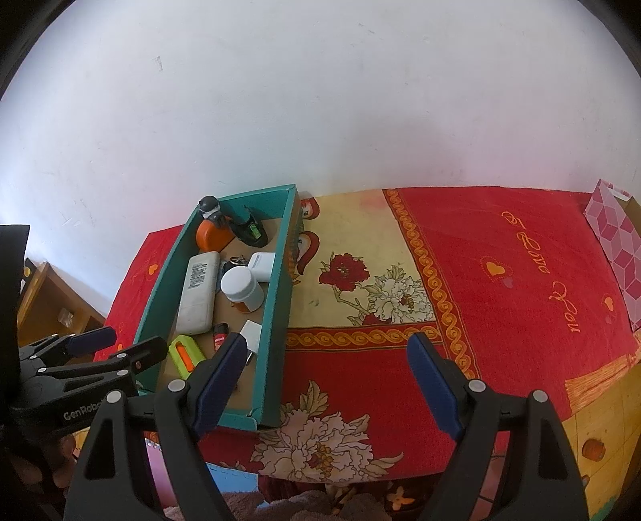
Question: Which is closest to the camera between the soft woven tablecloth at [501, 320] and pixel [490, 162]?
Answer: the soft woven tablecloth at [501, 320]

Question: Distance from pixel [468, 262] to the soft woven tablecloth at [501, 320], in centimeters?
Answer: 9.0 cm

Question: How much further from the lens than pixel [359, 328] is pixel [522, 205], in centimeters?
Answer: 7.2 cm

Question: Give the 3D distance separating pixel [490, 162] and pixel [522, 205]. Report lengths in centimeters.
Answer: 9.7 cm

Question: How far does the camera sit from pixel [451, 145], in centimeters?
Answer: 32.2 cm

Question: Depth difference? pixel [292, 137] vs. pixel [468, 262]. Report lengths in centimeters.
Answer: 4.7 cm

